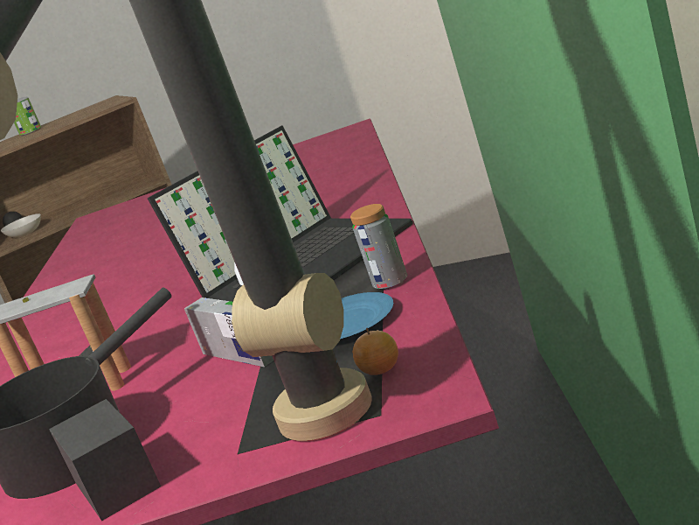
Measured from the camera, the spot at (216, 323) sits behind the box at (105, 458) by 0.32 metres.
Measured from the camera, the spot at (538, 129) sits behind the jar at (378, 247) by 0.28 metres.
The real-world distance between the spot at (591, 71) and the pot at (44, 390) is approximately 0.95 metres.
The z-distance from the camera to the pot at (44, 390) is 1.54 metres.
